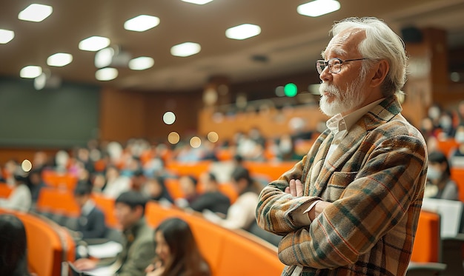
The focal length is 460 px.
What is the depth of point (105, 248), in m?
4.57
